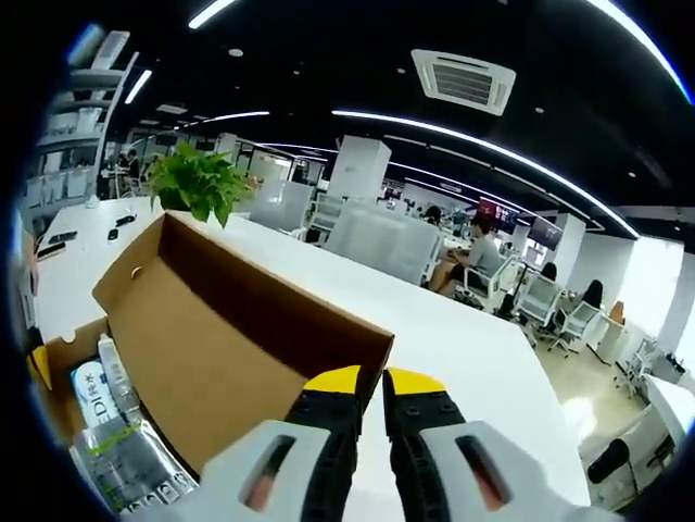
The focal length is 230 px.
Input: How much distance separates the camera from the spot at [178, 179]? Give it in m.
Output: 0.435 metres
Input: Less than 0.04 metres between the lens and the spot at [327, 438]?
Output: no
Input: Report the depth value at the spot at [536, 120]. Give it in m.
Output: 1.693 metres
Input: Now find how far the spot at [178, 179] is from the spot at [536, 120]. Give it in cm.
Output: 316.3 centimetres
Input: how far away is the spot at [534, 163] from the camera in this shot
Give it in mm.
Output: 2728 millimetres
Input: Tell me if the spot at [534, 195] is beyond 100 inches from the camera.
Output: yes
